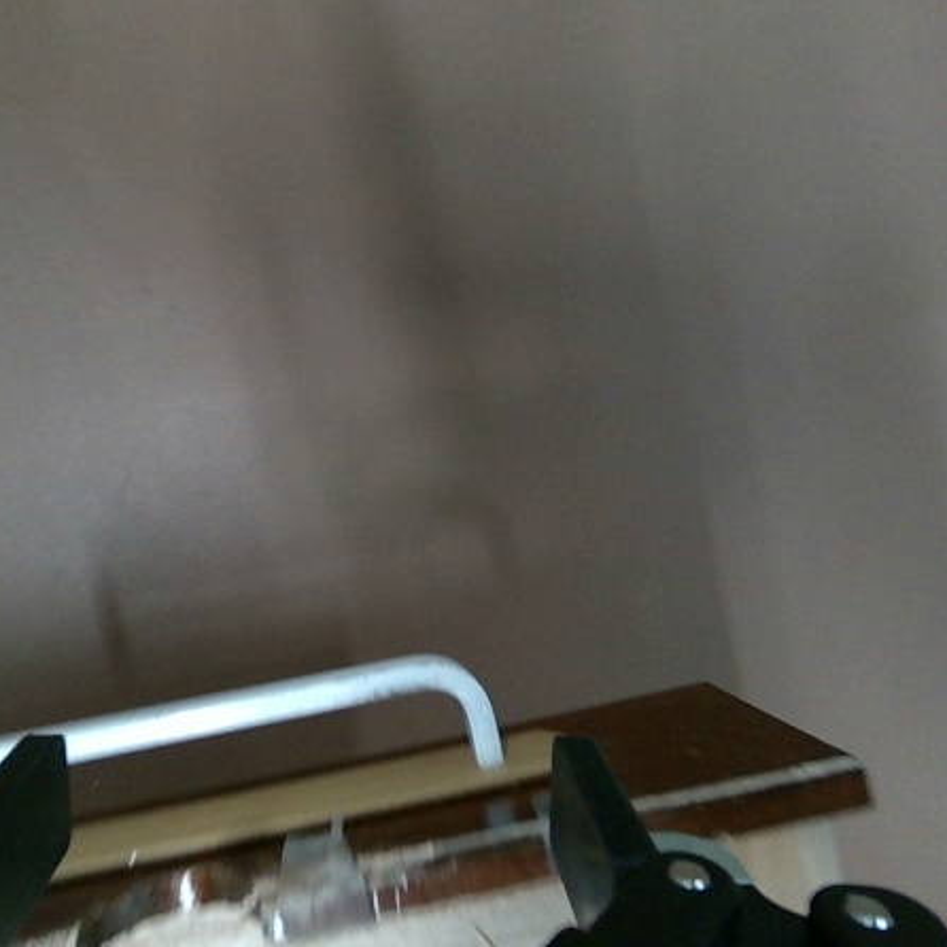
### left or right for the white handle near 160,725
For the white handle near 160,725, it's left.

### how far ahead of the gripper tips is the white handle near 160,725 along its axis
Close to 7 cm.

